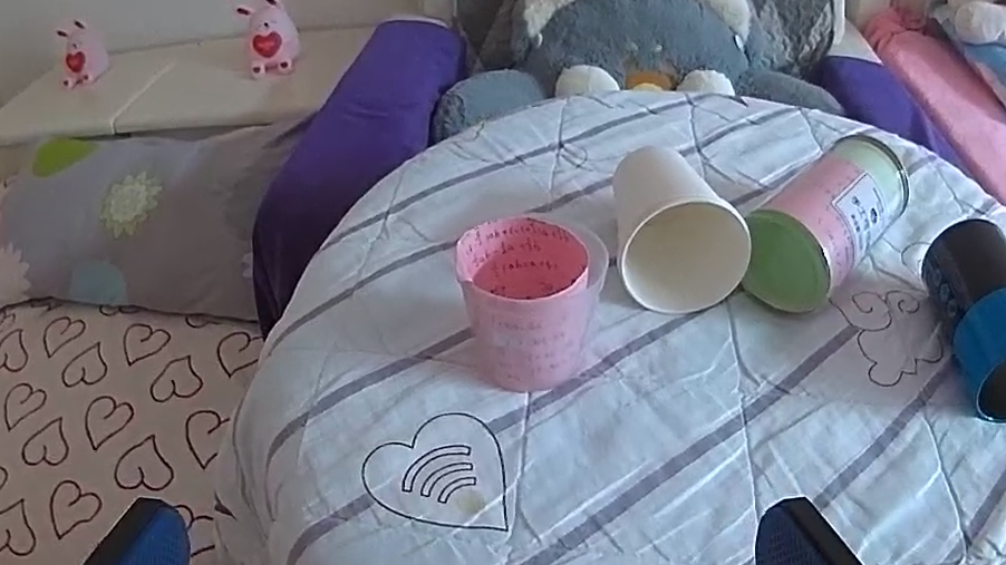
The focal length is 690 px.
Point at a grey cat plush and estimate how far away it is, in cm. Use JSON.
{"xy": [591, 28], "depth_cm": 97.6}
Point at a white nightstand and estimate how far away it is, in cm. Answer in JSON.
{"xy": [194, 84], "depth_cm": 126.2}
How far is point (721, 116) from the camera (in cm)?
54.1
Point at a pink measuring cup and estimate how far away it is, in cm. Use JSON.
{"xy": [529, 274], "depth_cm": 35.4}
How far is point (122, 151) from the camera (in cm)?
110.9
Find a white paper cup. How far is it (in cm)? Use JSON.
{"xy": [684, 240], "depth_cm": 36.1}
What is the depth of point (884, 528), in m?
0.26
